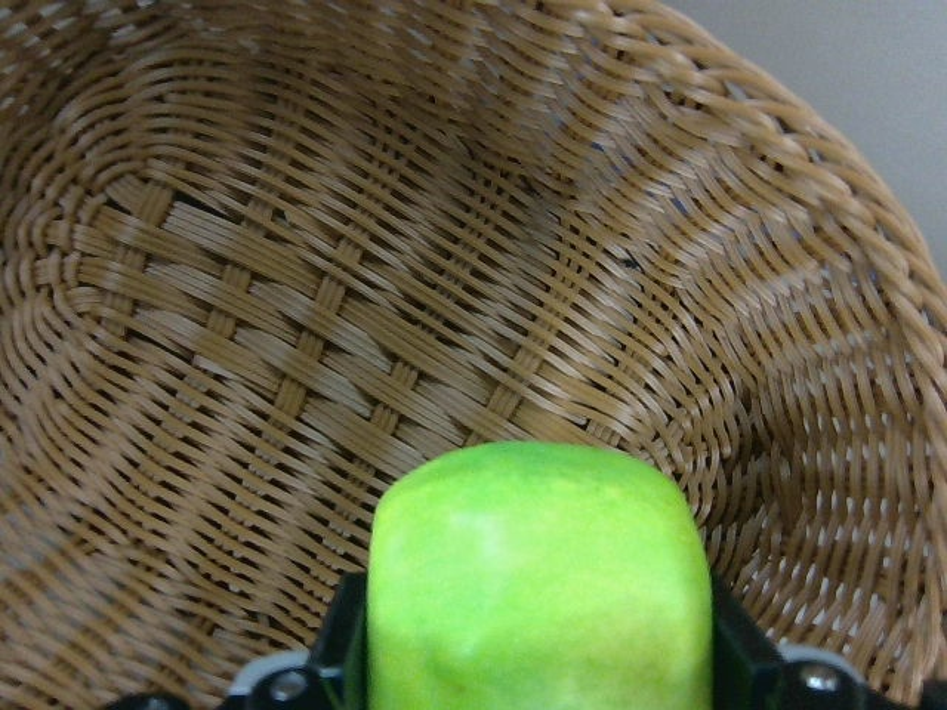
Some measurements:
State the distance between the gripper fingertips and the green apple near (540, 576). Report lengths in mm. 49 mm.
